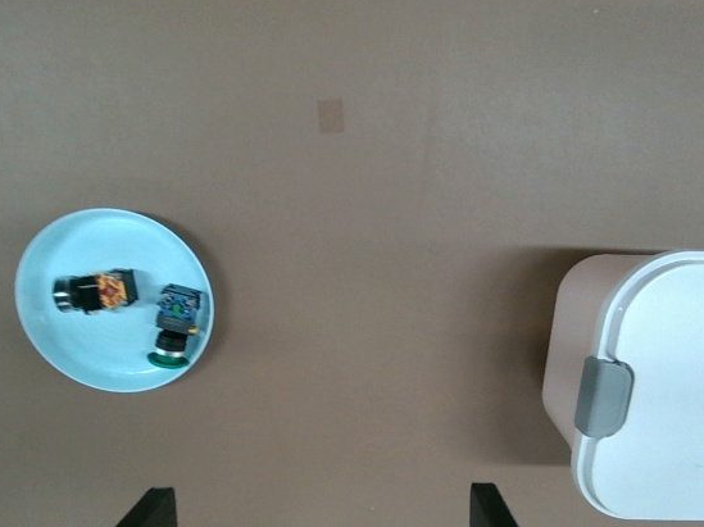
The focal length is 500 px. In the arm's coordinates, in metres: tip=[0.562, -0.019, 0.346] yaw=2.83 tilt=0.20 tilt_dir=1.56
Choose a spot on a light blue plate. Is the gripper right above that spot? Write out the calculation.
Light blue plate: at (101, 346)
Where the gripper would land: (325, 272)
Offset right in the picture ~ -0.232 m
Offset up in the picture ~ -0.068 m
Picture right, in the arm's axes = (cos(yaw), sin(yaw)) = (cos(2.83), sin(2.83)) = (-0.952, 0.307)
Picture up, in the arm's axes = (-sin(yaw), cos(yaw)) = (-0.307, -0.952)
Move = offset right * picture right + offset up * picture up = -0.232 * (-0.952, 0.307) + (-0.068) * (-0.307, -0.952) = (0.242, -0.006) m
Goal = tip + move = (0.562, -0.019) + (0.242, -0.006) = (0.804, -0.025) m
Length of the move = sqrt(0.242**2 + (-0.006)**2) = 0.242 m
Lined up (within 0.02 m)? 0.242 >= 0.02, so no
